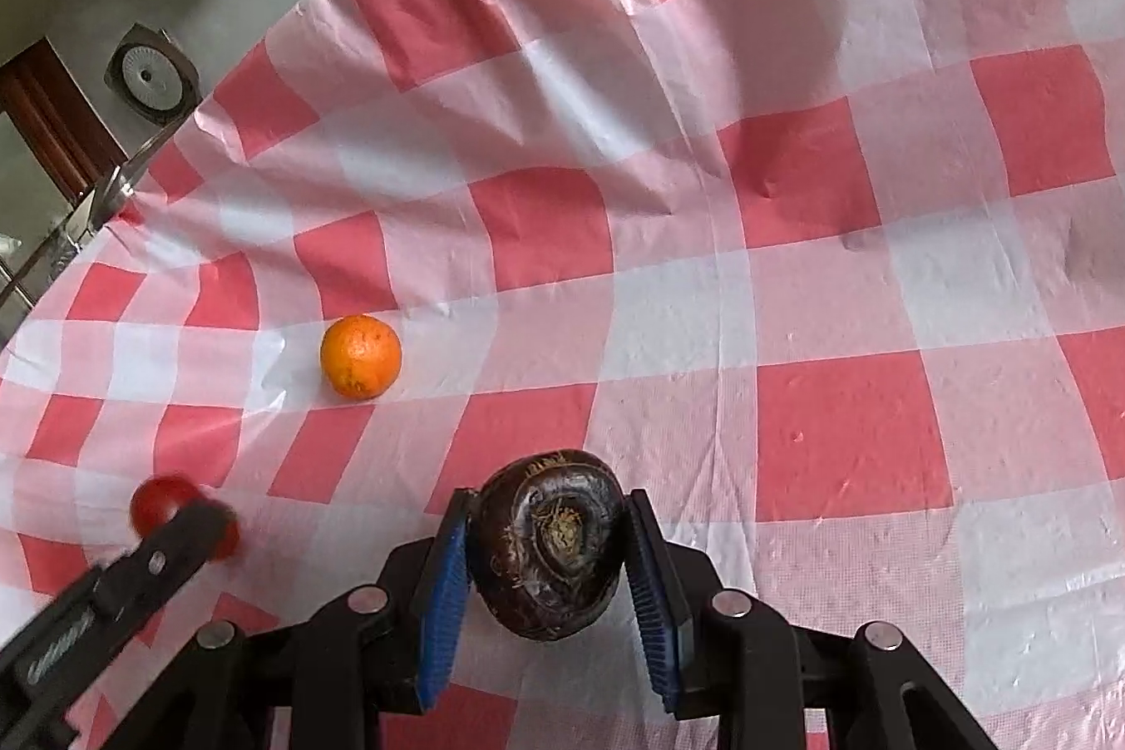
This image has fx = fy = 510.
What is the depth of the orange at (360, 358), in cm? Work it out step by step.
Actual size ≈ 4.1 cm
Edges: (360, 314), (360, 402)
Apparent size = 402 - 314 = 88 px
Depth = focal length * actual size / apparent size = 510 * 4.1 / 88 = 23.8 cm
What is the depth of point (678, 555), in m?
0.09
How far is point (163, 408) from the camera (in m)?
0.25
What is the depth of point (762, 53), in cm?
13.8
